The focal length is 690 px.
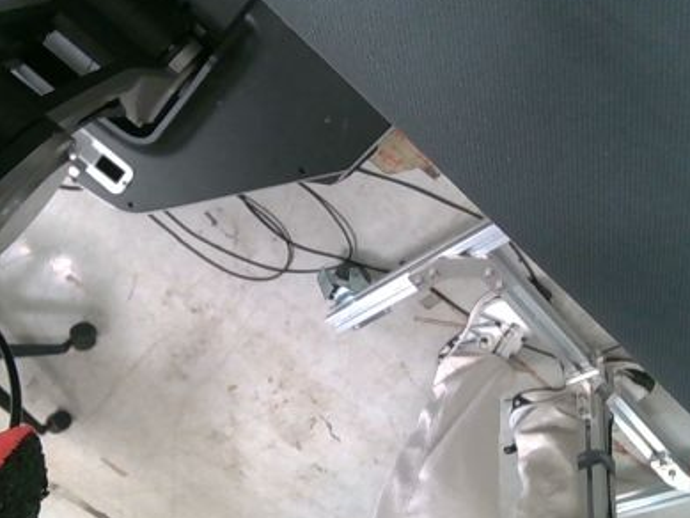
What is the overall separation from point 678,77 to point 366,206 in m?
1.194

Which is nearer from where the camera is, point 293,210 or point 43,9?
point 43,9

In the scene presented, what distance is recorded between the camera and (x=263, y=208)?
1.425 metres

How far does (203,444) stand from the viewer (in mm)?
2002

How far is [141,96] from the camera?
0.767 m

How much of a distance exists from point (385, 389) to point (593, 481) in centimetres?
66.6

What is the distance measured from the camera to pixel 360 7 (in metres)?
0.171

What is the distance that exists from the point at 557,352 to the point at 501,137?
116.5cm

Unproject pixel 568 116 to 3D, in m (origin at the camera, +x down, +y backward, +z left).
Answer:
(-0.036, -0.175, -0.056)

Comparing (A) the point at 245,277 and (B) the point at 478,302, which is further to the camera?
(A) the point at 245,277

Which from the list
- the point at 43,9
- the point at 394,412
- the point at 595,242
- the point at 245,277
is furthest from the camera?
the point at 394,412

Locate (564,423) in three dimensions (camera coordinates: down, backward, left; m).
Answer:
(0.296, -1.239, -0.395)

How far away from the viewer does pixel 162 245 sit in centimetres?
156.8

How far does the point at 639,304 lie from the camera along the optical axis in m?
0.202

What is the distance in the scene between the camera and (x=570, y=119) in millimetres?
176

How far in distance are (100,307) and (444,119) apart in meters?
1.714

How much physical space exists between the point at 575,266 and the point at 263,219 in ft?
4.156

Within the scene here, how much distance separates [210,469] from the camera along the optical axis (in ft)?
6.793

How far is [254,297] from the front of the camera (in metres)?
1.588

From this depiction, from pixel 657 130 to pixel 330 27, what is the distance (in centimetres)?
8.5

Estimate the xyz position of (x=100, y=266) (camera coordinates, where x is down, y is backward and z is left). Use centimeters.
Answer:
(2.0, -166.3, 60.5)

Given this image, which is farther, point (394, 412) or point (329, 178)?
point (394, 412)

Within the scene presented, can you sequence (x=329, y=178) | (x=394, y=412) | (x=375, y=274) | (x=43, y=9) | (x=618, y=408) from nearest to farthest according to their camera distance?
(x=43, y=9) → (x=329, y=178) → (x=618, y=408) → (x=375, y=274) → (x=394, y=412)
